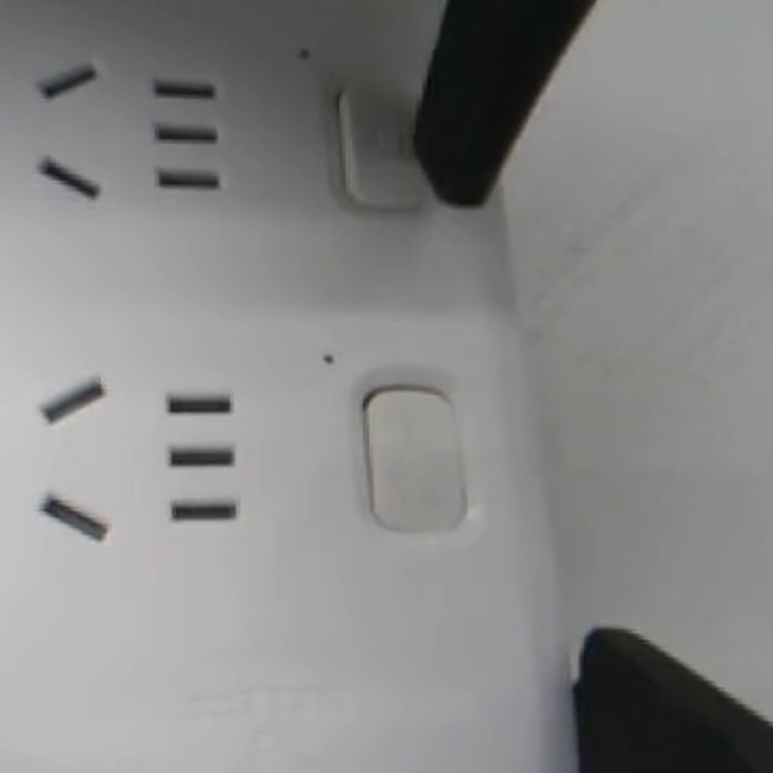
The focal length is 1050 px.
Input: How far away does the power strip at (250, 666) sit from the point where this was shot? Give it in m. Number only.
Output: 0.114
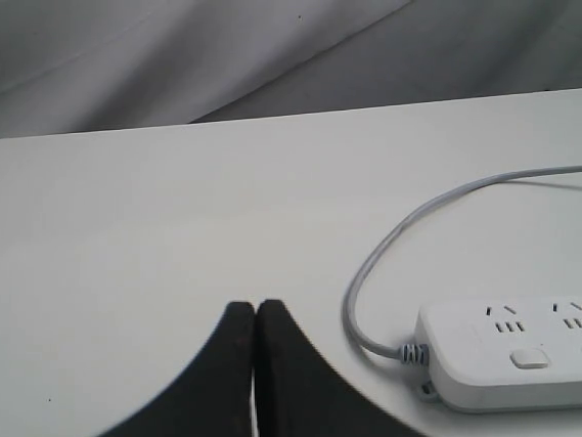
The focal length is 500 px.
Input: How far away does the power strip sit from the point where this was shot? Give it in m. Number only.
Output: 0.294
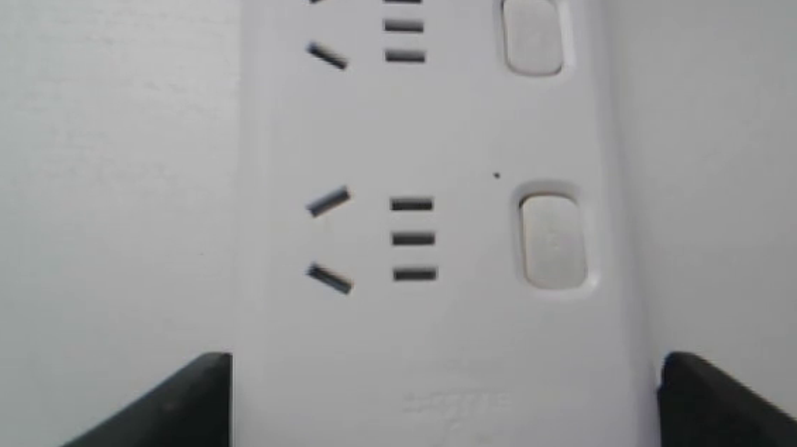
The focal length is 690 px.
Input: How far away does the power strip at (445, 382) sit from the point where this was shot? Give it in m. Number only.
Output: 0.113
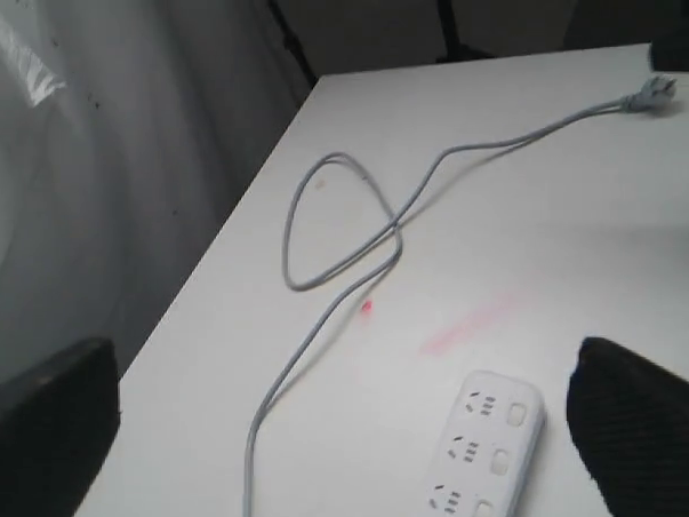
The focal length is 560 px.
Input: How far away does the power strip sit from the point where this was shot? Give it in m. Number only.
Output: 0.457
